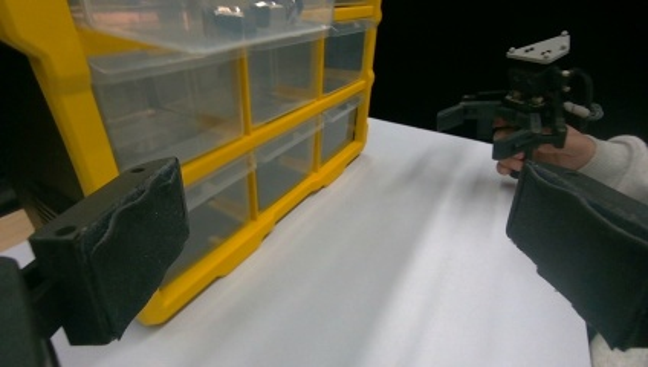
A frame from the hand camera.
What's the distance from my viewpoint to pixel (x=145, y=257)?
7.5 centimetres
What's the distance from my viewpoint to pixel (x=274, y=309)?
28.4 centimetres
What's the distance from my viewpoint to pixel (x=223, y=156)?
27.0 centimetres
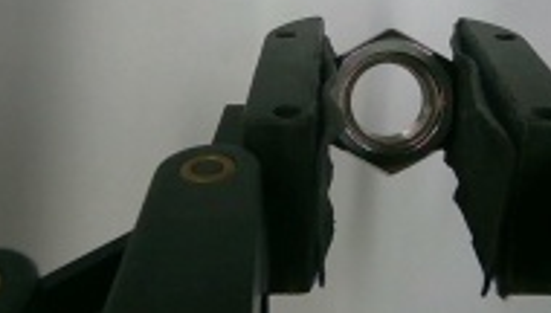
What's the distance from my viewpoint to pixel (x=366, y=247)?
14.5 centimetres
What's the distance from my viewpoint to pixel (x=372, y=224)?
14.4 centimetres
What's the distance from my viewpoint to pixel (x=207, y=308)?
5.8 centimetres
